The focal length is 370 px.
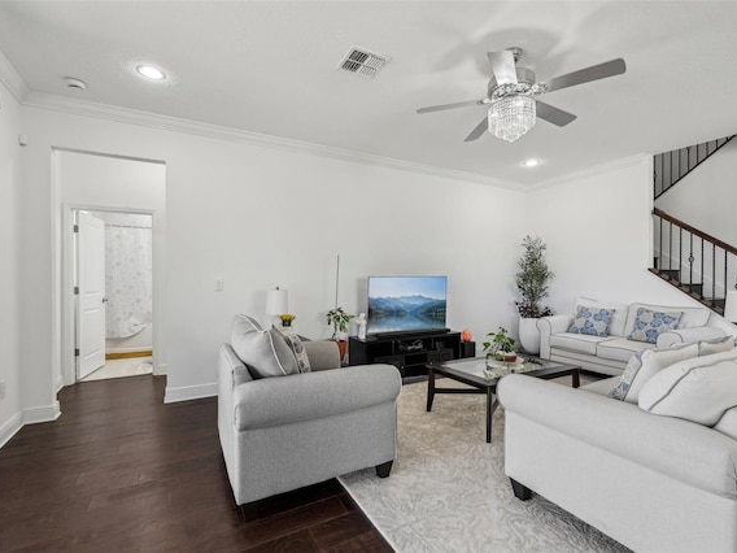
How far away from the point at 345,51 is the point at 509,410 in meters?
2.46

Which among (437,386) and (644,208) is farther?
(644,208)

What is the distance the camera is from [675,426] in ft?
4.54

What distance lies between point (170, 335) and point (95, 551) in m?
2.21

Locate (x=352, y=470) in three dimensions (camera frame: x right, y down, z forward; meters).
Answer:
(-0.09, 1.09, 2.09)

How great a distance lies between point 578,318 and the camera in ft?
16.1

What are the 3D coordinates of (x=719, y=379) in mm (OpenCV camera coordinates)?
(1276, 375, 1392)

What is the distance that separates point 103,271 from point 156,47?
11.5ft

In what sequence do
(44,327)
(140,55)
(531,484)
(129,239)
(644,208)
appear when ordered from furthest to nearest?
(129,239)
(644,208)
(44,327)
(140,55)
(531,484)

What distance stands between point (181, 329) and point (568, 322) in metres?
4.70

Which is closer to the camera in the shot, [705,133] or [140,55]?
[140,55]

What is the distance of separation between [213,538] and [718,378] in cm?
219

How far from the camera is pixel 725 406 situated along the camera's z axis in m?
1.40

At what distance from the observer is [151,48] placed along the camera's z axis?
2483 mm

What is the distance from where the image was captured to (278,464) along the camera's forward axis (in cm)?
188

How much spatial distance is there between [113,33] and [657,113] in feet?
14.6

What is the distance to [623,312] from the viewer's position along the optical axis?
15.6ft

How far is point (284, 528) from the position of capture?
1779mm

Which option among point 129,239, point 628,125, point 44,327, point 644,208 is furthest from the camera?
point 129,239

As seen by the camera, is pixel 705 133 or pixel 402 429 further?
pixel 705 133

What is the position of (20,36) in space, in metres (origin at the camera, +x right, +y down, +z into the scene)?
(-2.25, -1.54, 2.35)

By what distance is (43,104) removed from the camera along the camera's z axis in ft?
10.2

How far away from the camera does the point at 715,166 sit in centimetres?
518
